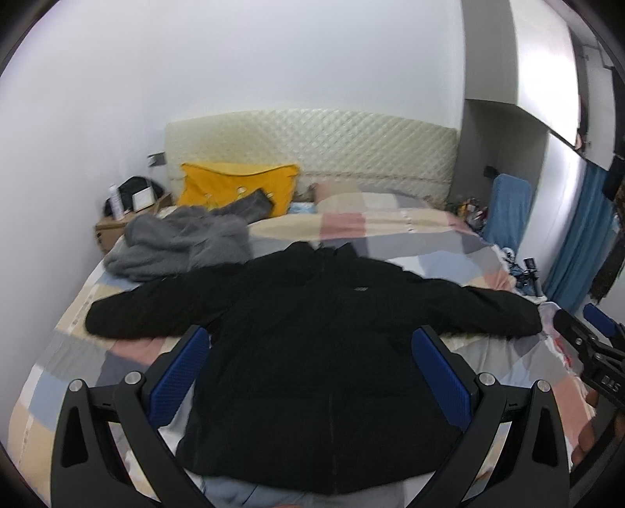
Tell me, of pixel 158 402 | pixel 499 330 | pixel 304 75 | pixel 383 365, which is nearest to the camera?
pixel 158 402

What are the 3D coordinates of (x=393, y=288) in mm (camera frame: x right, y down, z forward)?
(222, 84, 608)

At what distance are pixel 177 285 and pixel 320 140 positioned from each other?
98.6cm

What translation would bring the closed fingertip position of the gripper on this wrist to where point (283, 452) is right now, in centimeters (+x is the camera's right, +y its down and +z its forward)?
(-3.6, 24.4, 12.9)

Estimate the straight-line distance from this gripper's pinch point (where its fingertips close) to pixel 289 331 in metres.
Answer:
0.387

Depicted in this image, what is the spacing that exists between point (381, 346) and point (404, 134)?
3.749ft

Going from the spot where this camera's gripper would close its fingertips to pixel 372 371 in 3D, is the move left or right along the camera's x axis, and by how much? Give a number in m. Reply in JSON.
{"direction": "right", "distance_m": 0.116}

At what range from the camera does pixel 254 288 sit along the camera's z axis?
611 millimetres

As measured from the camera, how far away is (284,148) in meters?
1.164

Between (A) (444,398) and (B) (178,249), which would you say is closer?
(A) (444,398)

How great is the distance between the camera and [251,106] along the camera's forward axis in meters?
1.096

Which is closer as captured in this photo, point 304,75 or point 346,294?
point 346,294

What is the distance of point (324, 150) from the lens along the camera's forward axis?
46.25 inches

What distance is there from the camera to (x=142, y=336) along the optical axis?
47.6 centimetres

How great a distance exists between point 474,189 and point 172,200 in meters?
1.977

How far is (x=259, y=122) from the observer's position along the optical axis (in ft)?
3.583

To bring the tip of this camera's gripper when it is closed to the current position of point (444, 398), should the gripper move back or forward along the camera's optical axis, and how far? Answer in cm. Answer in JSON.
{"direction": "back", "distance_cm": 5.9}

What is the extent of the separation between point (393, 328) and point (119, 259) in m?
0.862

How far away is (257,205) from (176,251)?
0.424 metres

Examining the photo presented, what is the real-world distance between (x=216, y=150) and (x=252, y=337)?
1.067 meters

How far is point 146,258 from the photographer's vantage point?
2.234 ft

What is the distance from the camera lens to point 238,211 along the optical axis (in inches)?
40.16

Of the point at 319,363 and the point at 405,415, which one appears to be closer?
the point at 405,415

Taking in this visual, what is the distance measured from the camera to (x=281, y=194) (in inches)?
43.43

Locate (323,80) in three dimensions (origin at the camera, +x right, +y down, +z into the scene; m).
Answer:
(0.077, -0.944, 1.031)

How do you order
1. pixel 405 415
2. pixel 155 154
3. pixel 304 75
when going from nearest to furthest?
pixel 405 415 → pixel 304 75 → pixel 155 154

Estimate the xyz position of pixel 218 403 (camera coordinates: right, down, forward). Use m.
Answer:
(-0.158, 0.254, 0.340)
